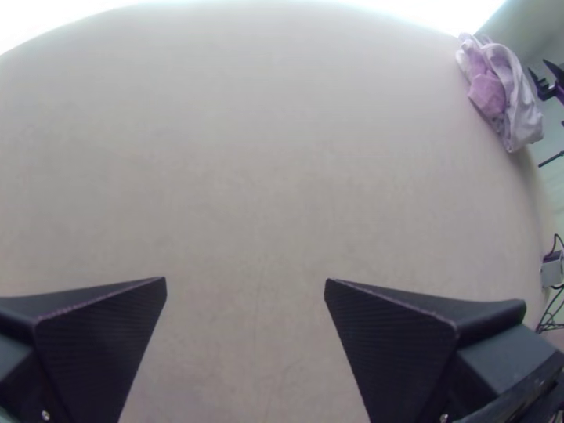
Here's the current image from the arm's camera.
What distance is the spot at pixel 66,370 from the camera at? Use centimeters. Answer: 4
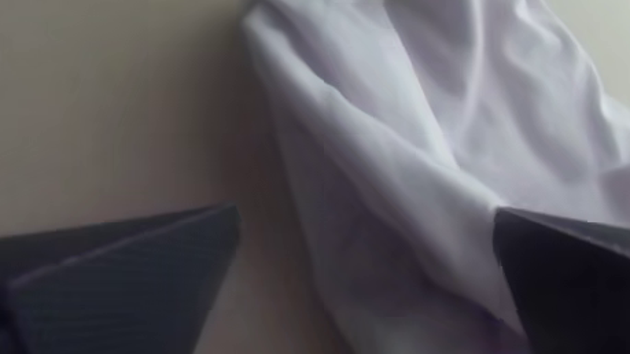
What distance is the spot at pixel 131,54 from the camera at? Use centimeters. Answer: 27
